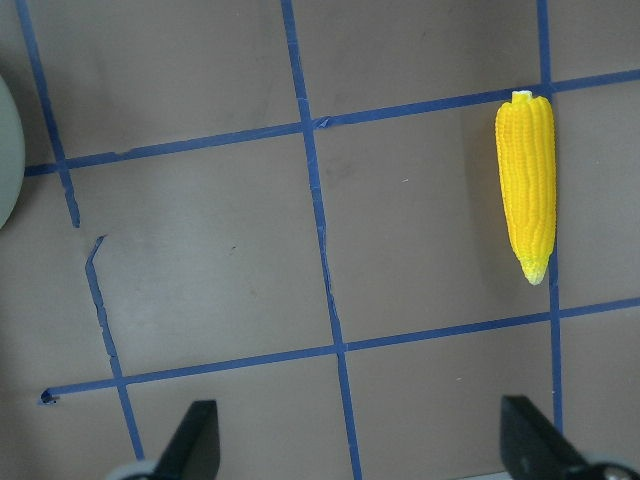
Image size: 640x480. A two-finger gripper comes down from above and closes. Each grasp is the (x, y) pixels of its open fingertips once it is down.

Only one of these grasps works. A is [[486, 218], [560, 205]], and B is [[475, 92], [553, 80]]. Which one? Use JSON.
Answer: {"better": "A", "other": "slips"}

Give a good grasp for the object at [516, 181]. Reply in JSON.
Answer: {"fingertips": [[489, 217], [560, 159]]}

